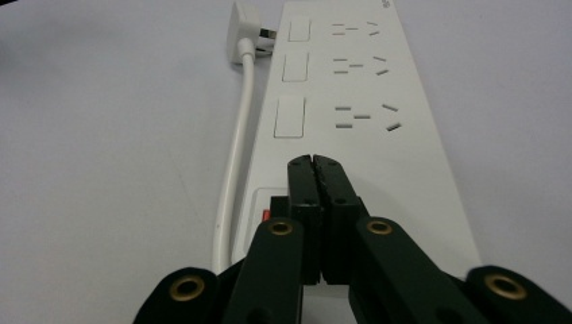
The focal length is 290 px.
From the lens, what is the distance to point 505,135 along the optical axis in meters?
0.161

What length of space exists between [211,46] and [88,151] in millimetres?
129

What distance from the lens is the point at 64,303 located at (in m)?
0.122

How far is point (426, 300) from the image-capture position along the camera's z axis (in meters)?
0.049

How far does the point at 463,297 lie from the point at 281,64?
0.157m

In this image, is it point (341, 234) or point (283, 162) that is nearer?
point (341, 234)

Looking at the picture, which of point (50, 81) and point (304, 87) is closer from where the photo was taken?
point (304, 87)

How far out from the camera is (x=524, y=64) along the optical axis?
0.200 meters

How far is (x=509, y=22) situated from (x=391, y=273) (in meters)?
0.278

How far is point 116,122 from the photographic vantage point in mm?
194

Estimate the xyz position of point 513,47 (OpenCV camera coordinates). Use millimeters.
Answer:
(167, -84, 214)

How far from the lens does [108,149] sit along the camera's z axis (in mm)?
178

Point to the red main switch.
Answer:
(267,215)

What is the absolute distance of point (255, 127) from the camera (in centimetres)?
18.0

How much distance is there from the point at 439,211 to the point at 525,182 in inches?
2.68

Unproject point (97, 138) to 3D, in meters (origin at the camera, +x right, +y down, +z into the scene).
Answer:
(-0.119, -0.015, 0.185)

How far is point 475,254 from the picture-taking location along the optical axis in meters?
0.096

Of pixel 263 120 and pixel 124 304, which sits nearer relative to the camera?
pixel 124 304
